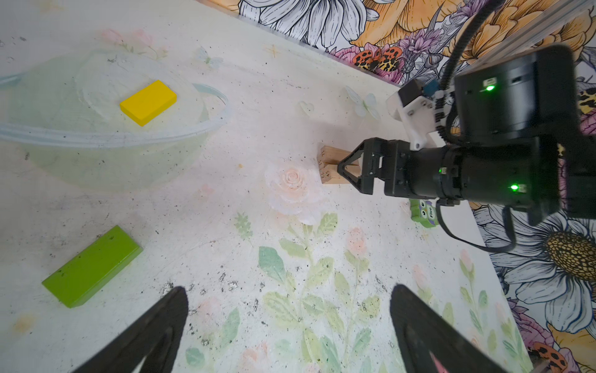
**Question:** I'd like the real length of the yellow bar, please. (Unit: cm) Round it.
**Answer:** 6 cm

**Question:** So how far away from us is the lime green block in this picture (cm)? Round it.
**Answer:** 18 cm

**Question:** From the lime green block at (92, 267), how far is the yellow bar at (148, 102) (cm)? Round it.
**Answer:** 19 cm

